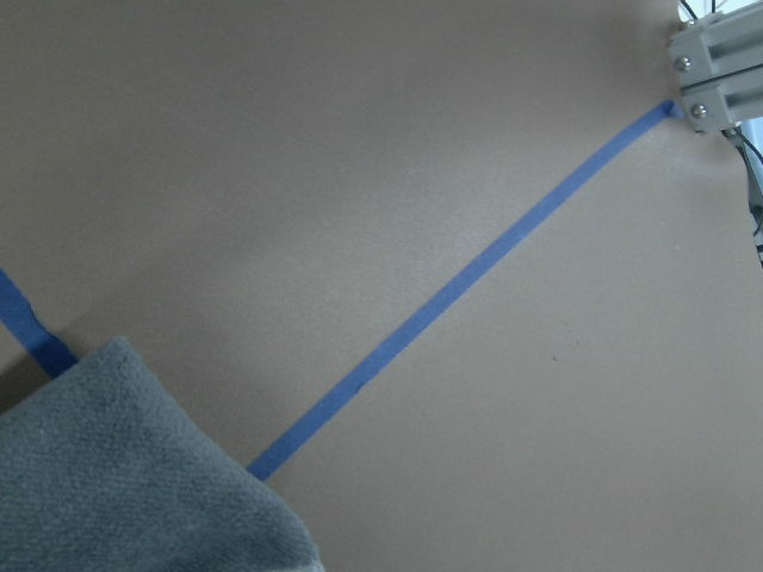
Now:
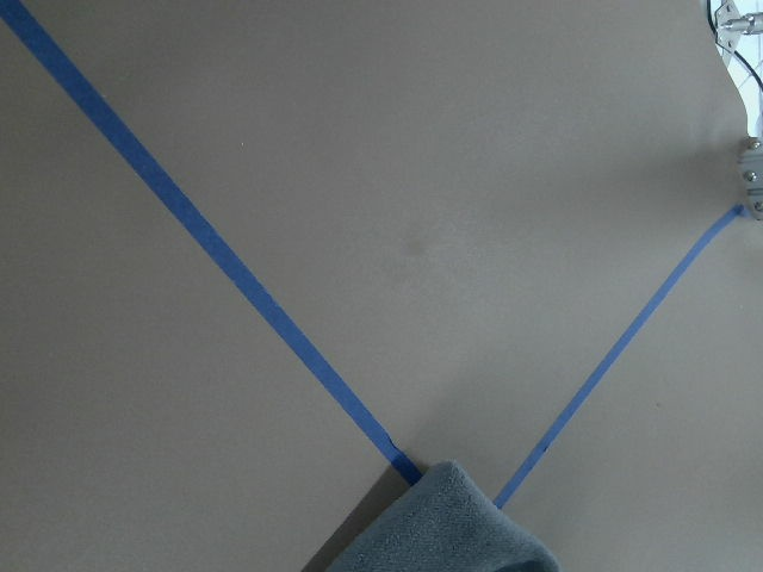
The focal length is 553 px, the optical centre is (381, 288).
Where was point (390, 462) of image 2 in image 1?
[26, 348]
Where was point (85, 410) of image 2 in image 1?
out of view
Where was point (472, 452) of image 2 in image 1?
[212, 366]
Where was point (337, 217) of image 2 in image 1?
out of view
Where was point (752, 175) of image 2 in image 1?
[685, 62]
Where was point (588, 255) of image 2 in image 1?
[437, 103]
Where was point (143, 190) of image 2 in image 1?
out of view
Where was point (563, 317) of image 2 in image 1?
[393, 185]
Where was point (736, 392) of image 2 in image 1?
[670, 365]
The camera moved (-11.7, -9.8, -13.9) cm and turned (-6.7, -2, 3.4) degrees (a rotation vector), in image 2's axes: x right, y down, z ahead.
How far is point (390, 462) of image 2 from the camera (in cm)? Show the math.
Same point in image 1: (26, 348)
Lens distortion: small
Corrected for the turn = (26, 348) rotated by (6.7, 2, -3.4) degrees = (57, 302)
Parallax in x = 57 − 390 = -333 px
Pixels from centre = 57 − 381 = -324 px
Depth = (focal length × move right − pixels from centre × move ahead) ÷ parallax = (553 × (-11.7) − (-324) × (-13.9)) ÷ (-333) = (-6470.1 − 4503.6) ÷ (-333) = -10973.7 ÷ (-333) = 33.0 cm
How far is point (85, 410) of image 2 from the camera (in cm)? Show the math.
Same point in image 1: out of view, so can't triangulate
Depth ≈ 24.9 cm
